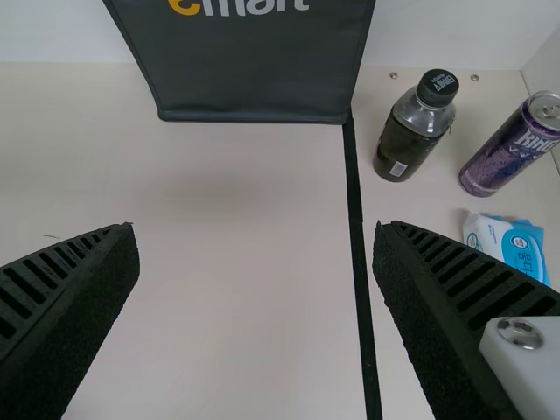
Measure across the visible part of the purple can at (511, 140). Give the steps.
True size ≈ 5.5 cm
Opposite edges: (499, 128), (532, 162)
Size in pixels = √((532 - 499)² + (162 - 128)²) = 47 px
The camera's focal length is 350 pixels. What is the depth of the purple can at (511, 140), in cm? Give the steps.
Distance = focal length × true size / size in pixels = 350 × 5.5 / 47 = 41.0 cm
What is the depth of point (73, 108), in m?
0.557
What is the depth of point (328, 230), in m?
0.469
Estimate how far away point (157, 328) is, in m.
0.414
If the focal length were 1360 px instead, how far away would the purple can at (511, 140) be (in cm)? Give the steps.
Distance = focal length × true size / size in pixels = 1360 × 5.5 / 47 = 159.1 cm
